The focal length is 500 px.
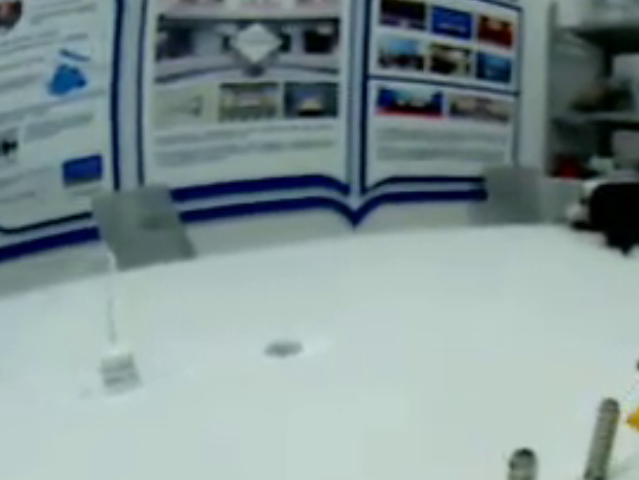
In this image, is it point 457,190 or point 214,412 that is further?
point 457,190

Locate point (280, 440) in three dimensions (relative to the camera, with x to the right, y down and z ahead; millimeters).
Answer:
(-32, 142, 341)

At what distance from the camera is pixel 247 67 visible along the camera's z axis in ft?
7.011

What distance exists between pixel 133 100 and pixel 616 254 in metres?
1.876

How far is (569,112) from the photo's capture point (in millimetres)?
2677

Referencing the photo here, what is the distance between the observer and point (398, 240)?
1131mm

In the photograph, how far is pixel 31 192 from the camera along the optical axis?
1889 mm

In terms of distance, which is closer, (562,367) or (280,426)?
(280,426)

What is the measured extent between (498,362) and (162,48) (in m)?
2.008

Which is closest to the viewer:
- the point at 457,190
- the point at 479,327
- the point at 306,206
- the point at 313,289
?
the point at 479,327

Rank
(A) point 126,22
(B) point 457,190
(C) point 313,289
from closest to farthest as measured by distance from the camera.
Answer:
(C) point 313,289 < (A) point 126,22 < (B) point 457,190

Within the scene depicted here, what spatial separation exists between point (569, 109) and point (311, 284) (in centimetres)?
265.2

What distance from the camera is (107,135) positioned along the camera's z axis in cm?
197.3

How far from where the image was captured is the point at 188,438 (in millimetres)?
352

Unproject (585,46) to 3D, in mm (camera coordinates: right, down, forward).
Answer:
(1594, -1359, 2768)

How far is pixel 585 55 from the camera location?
9.118ft

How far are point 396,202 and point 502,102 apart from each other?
2.819ft

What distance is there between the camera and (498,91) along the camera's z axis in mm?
2598

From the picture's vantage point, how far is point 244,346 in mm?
534

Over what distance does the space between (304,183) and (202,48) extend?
2.605ft

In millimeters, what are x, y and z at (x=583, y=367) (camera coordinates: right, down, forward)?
(251, 117, 419)

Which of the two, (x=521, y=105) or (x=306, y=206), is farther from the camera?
(x=521, y=105)

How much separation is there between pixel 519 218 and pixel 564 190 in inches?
40.35
